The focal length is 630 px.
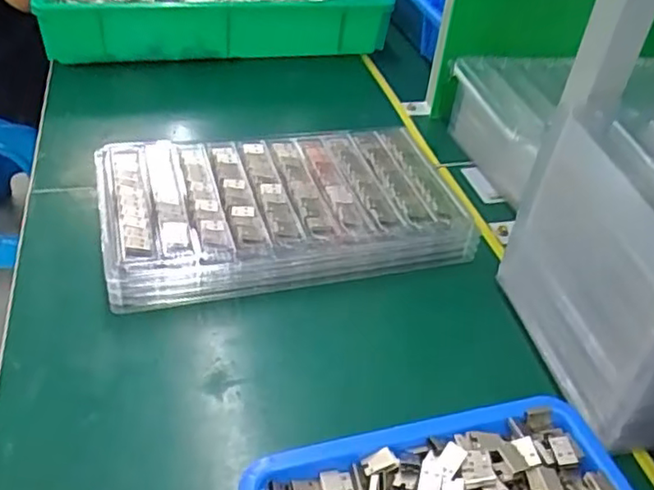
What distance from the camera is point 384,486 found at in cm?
35.3

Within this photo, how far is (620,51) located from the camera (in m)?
0.460

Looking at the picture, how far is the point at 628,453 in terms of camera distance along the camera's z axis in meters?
0.399

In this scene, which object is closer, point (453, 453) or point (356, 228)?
point (453, 453)

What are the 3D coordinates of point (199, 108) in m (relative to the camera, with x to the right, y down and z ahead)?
(-0.157, -0.168, 0.780)

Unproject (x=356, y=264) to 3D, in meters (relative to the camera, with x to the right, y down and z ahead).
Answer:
(0.023, 0.015, 0.503)

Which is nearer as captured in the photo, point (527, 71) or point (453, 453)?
point (453, 453)

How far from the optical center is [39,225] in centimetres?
53.6

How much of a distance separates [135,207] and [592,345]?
1.160 ft

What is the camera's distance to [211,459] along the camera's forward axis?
38.4cm

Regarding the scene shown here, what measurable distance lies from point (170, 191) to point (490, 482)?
0.338 meters

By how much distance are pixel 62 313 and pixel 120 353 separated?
2.35 inches

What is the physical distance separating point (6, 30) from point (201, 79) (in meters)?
0.465

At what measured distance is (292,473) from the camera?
0.357 metres

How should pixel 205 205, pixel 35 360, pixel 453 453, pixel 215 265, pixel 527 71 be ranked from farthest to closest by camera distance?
pixel 527 71
pixel 205 205
pixel 215 265
pixel 35 360
pixel 453 453

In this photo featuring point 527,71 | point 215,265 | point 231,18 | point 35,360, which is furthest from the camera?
point 231,18

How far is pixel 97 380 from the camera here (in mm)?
415

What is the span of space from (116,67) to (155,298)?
0.439m

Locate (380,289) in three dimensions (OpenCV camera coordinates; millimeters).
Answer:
(43, 36, 511)

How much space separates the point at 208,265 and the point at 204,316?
1.63 inches

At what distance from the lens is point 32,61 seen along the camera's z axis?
1.078 m

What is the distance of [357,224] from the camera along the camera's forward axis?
518 millimetres

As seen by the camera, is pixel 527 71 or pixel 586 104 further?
pixel 527 71
